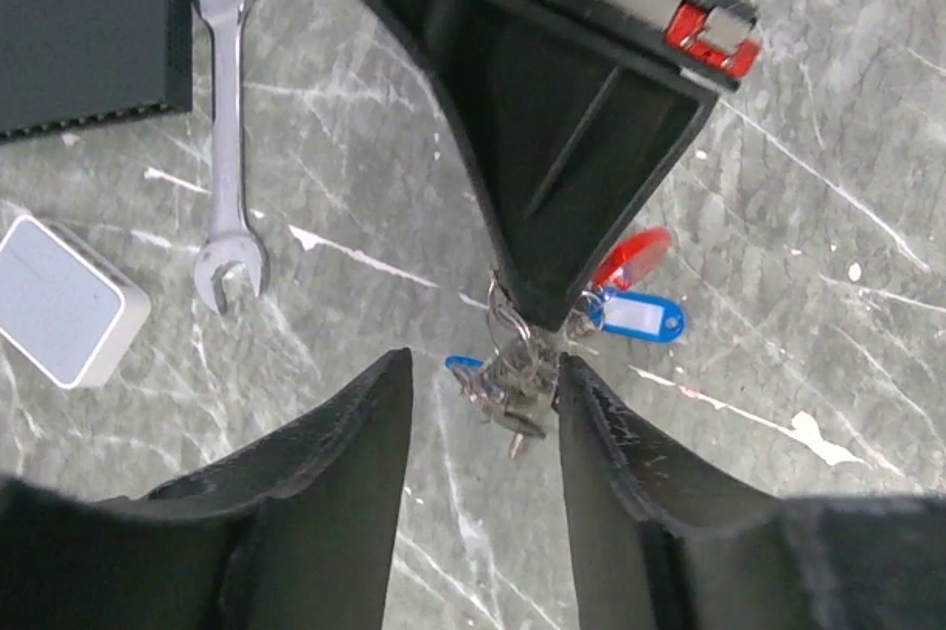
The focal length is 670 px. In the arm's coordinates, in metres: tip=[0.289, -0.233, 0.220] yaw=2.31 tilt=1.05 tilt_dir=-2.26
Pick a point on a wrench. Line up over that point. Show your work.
Wrench: pixel (232, 247)
Spot straight below the gripper: (595, 378)
Error right in the picture ≈ -0.213 m
Error up in the picture ≈ 0.075 m
Picture right, in the arm's axes = (cos(yaw), sin(yaw)) = (cos(2.31), sin(2.31)) = (-0.674, 0.739)
Picture up, in the arm's axes = (-sin(yaw), cos(yaw)) = (-0.739, -0.674)
Move = error right × picture right + error up × picture up = -0.213 × (-0.674, 0.739) + 0.075 × (-0.739, -0.674) = (0.088, -0.208) m
Goal = tip + move = (0.289, -0.233) + (0.088, -0.208) = (0.377, -0.441) m
Distance to move = √(0.088² + (-0.208)²) = 0.226 m
Already lined up (within 0.02 m)? 0.226 ≥ 0.02, so no
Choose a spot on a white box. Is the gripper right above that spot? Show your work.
White box: pixel (67, 309)
Spot straight below the gripper: (595, 378)
Error right in the picture ≈ -0.316 m
Error up in the picture ≈ 0.038 m
Picture right, in the arm's axes = (cos(yaw), sin(yaw)) = (cos(2.31), sin(2.31)) = (-0.674, 0.739)
Picture up, in the arm's axes = (-sin(yaw), cos(yaw)) = (-0.739, -0.674)
Move = error right × picture right + error up × picture up = -0.316 × (-0.674, 0.739) + 0.038 × (-0.739, -0.674) = (0.185, -0.259) m
Goal = tip + move = (0.289, -0.233) + (0.185, -0.259) = (0.474, -0.492) m
Distance to move = √(0.185² + (-0.259)²) = 0.318 m
Lined up (within 0.02 m)? 0.318 ≥ 0.02, so no
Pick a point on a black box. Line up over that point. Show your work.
Black box: pixel (76, 41)
Spot straight below the gripper: (595, 378)
Error right in the picture ≈ -0.321 m
Error up in the picture ≈ 0.207 m
Picture right, in the arm's axes = (cos(yaw), sin(yaw)) = (cos(2.31), sin(2.31)) = (-0.674, 0.739)
Picture up, in the arm's axes = (-sin(yaw), cos(yaw)) = (-0.739, -0.674)
Move = error right × picture right + error up × picture up = -0.321 × (-0.674, 0.739) + 0.207 × (-0.739, -0.674) = (0.063, -0.377) m
Goal = tip + move = (0.289, -0.233) + (0.063, -0.377) = (0.352, -0.610) m
Distance to move = √(0.063² + (-0.377)²) = 0.382 m
Already lined up (within 0.02 m)? 0.382 ≥ 0.02, so no
